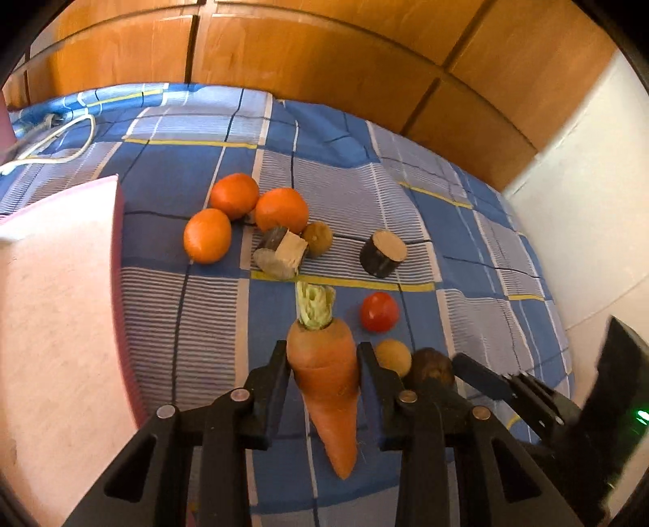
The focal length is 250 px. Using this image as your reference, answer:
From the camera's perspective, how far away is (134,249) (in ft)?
0.480

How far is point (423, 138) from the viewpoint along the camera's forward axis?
40.3 cm

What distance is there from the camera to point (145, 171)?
0.179m

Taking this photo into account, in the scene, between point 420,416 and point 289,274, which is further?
point 289,274

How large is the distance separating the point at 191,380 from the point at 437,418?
0.128m

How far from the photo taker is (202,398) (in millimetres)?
121

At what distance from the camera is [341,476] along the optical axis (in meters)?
0.116

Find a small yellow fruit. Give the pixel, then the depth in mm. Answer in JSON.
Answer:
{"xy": [392, 357], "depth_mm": 158}

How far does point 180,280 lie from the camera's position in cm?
15.1

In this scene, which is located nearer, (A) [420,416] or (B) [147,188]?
(A) [420,416]

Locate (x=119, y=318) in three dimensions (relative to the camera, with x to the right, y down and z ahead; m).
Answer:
(-0.120, 0.022, 0.111)

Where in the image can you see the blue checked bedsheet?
[426, 227]

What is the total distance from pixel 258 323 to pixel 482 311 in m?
0.240

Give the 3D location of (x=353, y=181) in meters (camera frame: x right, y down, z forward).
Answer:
(0.035, -0.116, 0.266)

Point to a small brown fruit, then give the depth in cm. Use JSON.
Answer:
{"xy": [317, 238], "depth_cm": 18.4}

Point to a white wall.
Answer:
[588, 203]

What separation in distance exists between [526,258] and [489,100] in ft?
1.061

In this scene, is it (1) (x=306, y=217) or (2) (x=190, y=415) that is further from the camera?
(1) (x=306, y=217)

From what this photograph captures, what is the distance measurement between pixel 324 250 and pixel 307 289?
9.4 cm

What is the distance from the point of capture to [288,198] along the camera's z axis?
174 mm

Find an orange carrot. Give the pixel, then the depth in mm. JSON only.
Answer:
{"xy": [325, 373], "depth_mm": 99}

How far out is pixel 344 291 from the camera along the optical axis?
19.3 cm

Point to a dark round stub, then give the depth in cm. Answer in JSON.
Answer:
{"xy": [383, 253], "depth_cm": 19.1}
